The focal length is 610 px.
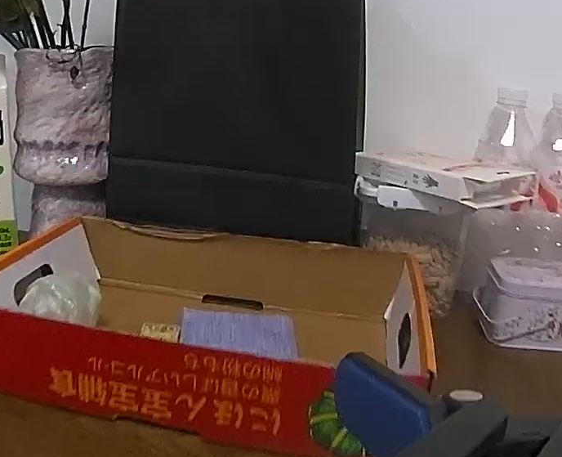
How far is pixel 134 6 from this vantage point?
1.863 ft

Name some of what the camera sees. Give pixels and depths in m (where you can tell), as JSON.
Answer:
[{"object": "small tin", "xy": [539, 302], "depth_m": 0.521}, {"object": "clear jar", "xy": [443, 260]}, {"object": "flat white packet", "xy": [441, 173], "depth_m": 0.516}]

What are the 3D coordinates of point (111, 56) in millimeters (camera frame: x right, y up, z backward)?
(-176, 184, -610)

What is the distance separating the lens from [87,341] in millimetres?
359

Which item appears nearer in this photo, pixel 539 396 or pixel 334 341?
pixel 539 396

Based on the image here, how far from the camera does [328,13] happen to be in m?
0.520

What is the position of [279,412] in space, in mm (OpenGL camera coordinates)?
(2, -110, -355)

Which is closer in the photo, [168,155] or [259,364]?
[259,364]

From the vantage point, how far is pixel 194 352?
350 mm

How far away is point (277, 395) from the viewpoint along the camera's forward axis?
1.151 ft

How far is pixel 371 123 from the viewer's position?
0.657 m

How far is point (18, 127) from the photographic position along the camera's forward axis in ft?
2.006

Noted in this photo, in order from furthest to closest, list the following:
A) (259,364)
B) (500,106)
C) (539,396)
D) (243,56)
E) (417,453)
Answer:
(500,106), (243,56), (539,396), (259,364), (417,453)

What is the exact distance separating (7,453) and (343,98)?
39.6 cm

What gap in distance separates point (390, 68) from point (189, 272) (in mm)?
305

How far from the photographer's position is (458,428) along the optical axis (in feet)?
0.276

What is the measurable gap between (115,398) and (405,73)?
45.2 cm

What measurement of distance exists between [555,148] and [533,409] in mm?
288
